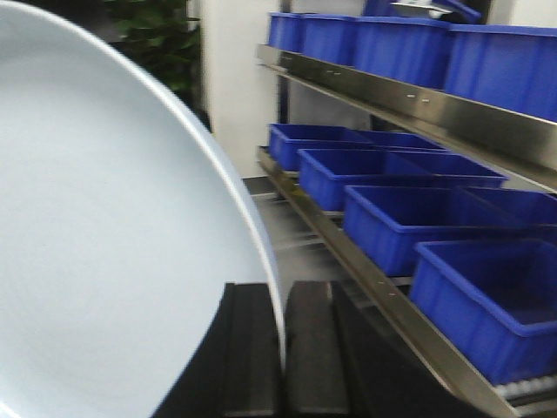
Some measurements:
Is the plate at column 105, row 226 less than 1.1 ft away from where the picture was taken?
yes
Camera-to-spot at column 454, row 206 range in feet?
The spot at column 454, row 206 lies at roughly 5.4 ft from the camera.
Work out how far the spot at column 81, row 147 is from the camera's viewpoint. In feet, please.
From where the picture was taken, the spot at column 81, row 147 is about 0.5 ft away.
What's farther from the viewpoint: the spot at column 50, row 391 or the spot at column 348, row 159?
Looking at the spot at column 50, row 391 and the spot at column 348, row 159, the one further back is the spot at column 348, row 159.
